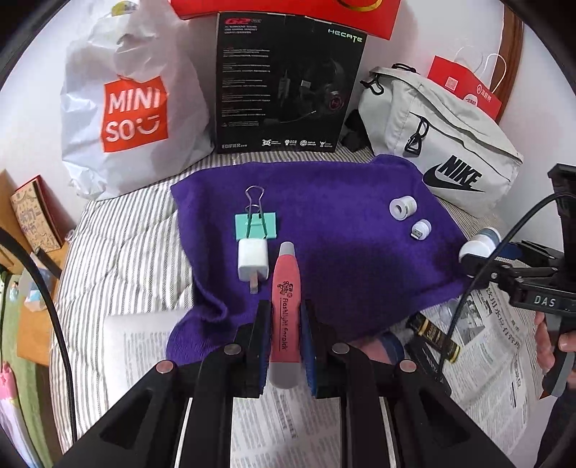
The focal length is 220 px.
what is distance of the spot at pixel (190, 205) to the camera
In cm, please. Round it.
21 centimetres
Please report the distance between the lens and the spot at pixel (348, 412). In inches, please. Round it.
2 inches
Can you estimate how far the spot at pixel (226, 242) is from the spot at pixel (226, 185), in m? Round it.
0.07 metres
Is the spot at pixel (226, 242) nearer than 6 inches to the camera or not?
nope
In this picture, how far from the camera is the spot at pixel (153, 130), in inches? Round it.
7 inches
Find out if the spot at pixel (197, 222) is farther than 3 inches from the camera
yep
